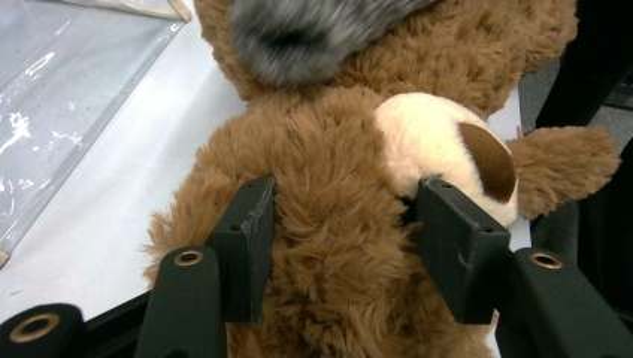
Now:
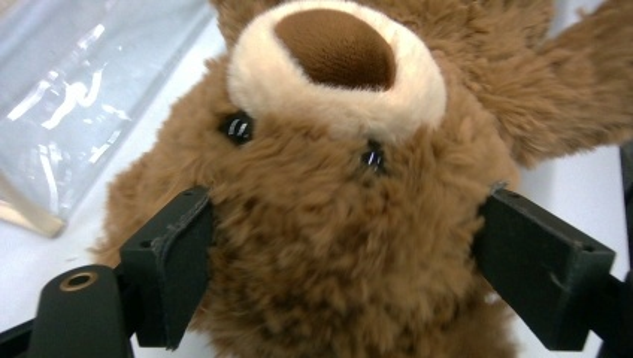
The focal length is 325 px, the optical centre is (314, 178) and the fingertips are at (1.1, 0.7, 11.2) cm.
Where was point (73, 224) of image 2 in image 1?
[16, 256]
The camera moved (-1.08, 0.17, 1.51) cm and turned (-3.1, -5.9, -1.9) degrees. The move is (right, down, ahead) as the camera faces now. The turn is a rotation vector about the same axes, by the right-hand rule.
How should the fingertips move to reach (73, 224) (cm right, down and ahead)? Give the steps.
In image 1: (16, 256)
Lens distortion: small
With the camera's turn undone = (16, 256) rotated by (3.1, 5.9, 1.9) degrees = (73, 224)
Shift in x = 73 − 73 = 0 px, too small to triangulate
Depth by eye ≈ 19.6 cm
Right of the camera ≈ -14.7 cm
Down from the camera ≈ 2.8 cm
From the fingertips = (right, down, depth) − fingertips = (-14.7, 2.8, 19.6) − (1.1, 0.7, 11.2) = (-15.8, 2.1, 8.4) cm
Between the fingers? no
